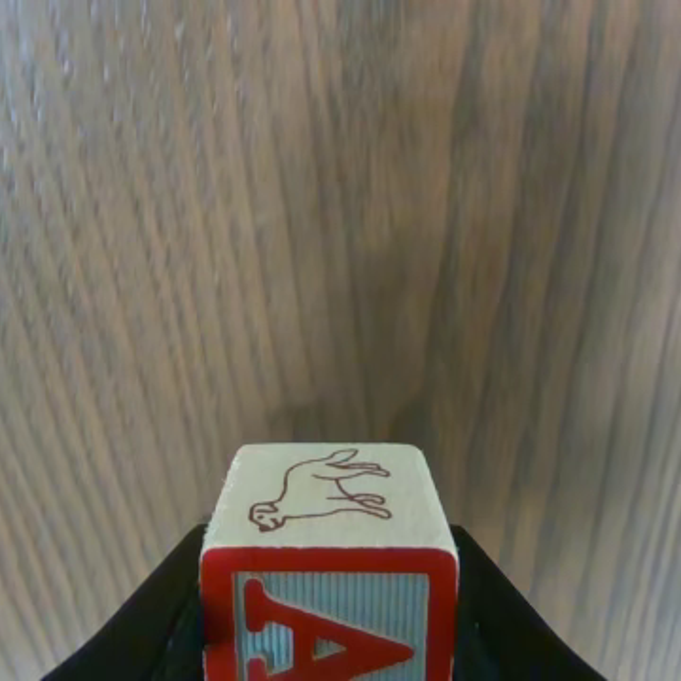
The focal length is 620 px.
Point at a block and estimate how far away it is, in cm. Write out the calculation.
Pixel: (328, 555)
Opposite edges: (201, 561), (456, 561)
Size in pixels = 456 − 201 = 255 px
True size ≈ 2.9 cm
Depth = focal length × true size / size in pixels = 620 × 2.9 / 255 = 7.1 cm
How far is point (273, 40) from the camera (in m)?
0.094
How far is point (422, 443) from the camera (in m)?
0.135
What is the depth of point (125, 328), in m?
0.105
